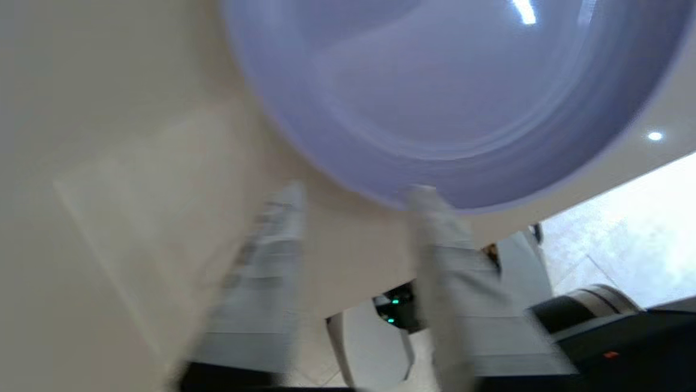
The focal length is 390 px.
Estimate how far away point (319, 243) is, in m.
0.207
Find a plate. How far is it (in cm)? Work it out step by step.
Pixel: (452, 89)
Opposite edges: (263, 104), (645, 104)
Apparent span = 645 - 263 = 382 px
Physical span ~ 16.9 cm
Distance from the camera = focal length * physical span / apparent span = 390 * 16.9 / 382 = 17.3 cm
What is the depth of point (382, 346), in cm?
107.8
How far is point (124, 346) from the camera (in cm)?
21.1
